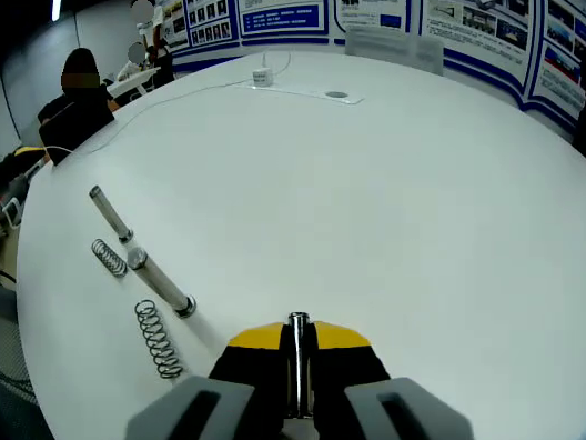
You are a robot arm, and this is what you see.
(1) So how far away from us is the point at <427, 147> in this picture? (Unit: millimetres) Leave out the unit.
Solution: 244
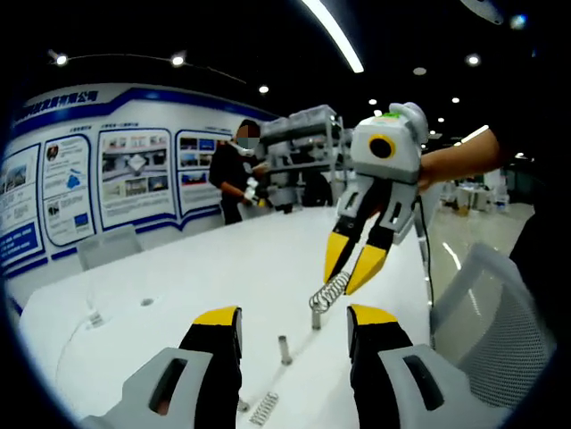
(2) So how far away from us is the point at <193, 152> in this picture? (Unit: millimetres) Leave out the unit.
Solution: 2101
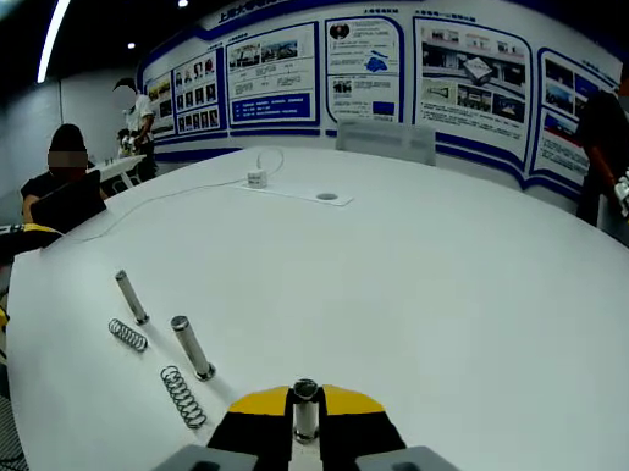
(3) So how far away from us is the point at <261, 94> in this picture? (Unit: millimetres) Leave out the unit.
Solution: 2356
